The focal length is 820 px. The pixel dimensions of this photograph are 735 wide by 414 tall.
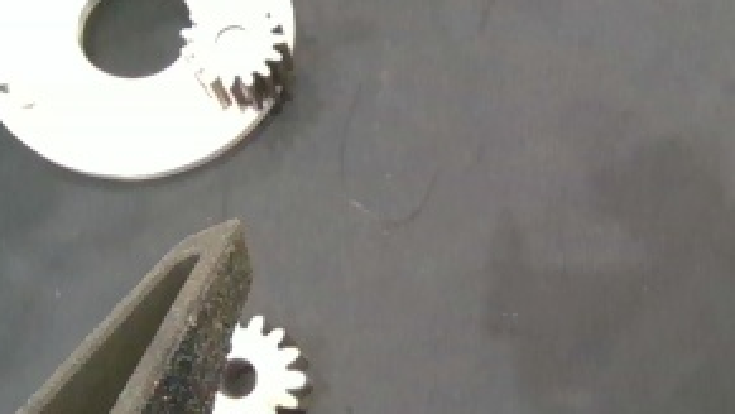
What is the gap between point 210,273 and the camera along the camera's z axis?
0.374 ft

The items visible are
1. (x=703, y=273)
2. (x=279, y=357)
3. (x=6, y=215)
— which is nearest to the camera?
(x=279, y=357)

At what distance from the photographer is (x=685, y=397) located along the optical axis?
33.0cm

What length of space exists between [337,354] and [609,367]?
0.381 ft

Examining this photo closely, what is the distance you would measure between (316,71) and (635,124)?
148mm

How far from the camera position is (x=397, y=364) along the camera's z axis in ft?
1.128

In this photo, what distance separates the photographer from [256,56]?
0.354 m

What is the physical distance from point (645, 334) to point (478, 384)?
0.249ft

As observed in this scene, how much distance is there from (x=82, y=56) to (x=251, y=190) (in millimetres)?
96

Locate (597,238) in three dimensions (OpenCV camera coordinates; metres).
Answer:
(0.102, 0.014, 0.355)

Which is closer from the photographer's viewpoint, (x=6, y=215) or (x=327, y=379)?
(x=327, y=379)

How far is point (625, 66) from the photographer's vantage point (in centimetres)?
37.9

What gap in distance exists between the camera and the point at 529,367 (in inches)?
13.36

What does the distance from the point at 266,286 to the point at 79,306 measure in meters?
0.077

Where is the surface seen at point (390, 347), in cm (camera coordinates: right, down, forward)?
(1.0, 6.0, 34.6)

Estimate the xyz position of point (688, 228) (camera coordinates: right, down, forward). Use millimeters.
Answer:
(144, 9, 353)

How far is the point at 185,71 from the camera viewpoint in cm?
38.2

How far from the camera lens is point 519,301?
34.8cm

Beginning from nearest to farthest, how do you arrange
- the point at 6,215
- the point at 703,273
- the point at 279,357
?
the point at 279,357
the point at 703,273
the point at 6,215

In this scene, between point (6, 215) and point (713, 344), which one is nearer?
point (713, 344)

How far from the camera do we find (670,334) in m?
0.339

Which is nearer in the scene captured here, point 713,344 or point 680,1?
point 713,344
